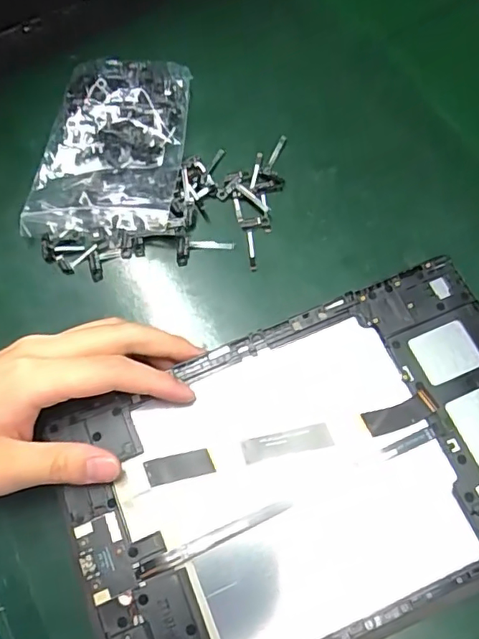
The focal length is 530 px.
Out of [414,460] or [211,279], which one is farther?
[211,279]

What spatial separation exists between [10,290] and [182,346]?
12.6 centimetres

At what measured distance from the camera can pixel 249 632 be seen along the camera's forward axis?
24.1 centimetres

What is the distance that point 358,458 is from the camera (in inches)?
10.56

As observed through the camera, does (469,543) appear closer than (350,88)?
Yes

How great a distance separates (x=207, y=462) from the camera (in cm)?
26.9

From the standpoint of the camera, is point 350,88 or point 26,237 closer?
point 26,237

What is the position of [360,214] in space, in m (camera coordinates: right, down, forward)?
(0.080, -0.070, 0.352)

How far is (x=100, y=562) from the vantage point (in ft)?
0.83

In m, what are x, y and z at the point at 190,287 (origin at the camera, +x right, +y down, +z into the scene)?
(-0.031, -0.020, 0.340)

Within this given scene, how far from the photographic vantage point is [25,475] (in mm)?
252

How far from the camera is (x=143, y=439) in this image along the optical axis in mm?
276

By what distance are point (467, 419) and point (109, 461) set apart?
0.593 ft

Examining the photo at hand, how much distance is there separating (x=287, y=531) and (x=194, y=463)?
0.184 feet

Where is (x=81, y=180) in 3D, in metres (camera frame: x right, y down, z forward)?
(-0.106, -0.093, 0.358)

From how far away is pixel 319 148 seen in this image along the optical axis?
0.37 meters

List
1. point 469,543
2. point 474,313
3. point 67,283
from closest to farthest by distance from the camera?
point 469,543
point 474,313
point 67,283

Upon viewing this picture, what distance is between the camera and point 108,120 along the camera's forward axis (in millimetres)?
367

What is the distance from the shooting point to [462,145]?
14.84 inches

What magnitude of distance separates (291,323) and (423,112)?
0.21 metres

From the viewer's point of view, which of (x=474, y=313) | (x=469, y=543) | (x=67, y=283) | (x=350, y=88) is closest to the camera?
(x=469, y=543)

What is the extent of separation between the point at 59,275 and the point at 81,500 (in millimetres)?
145

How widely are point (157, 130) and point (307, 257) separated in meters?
0.14
